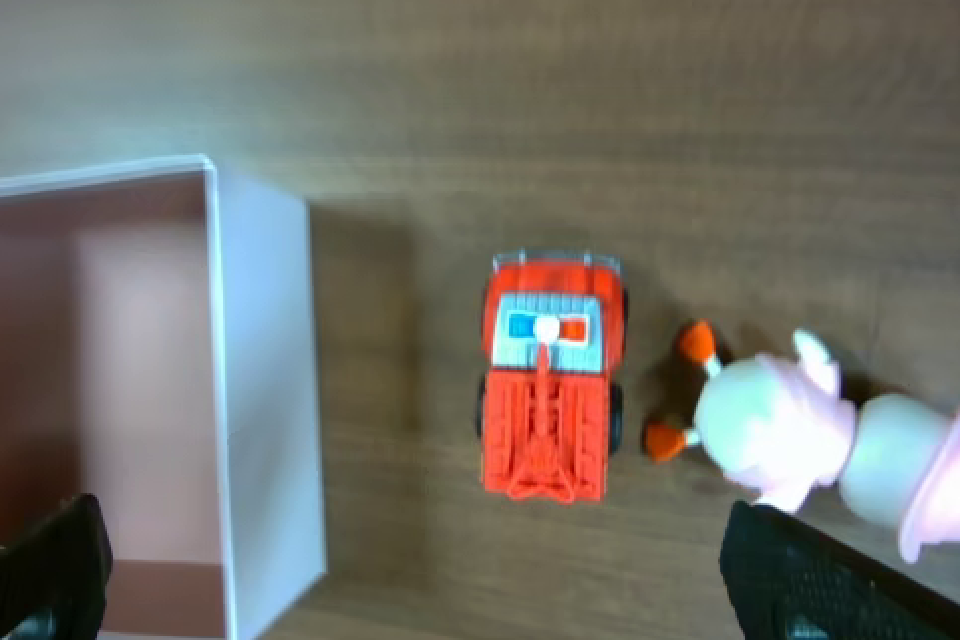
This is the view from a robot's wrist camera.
Query: If the camera were level and pointing due north, would the pale pink plush toy be toward the east or west?
A: east
B: west
Result: A
Query: If a sideways scanning beam hits the pale pink plush toy after the red toy fire truck, is it travelling toward the left or right?
A: right
B: left
Result: A
Query: Using screen coordinates where y increases downward, is the dy needed to move a cursor from the red toy fire truck to the pale pink plush toy negative or positive?
A: positive
B: negative
Result: A
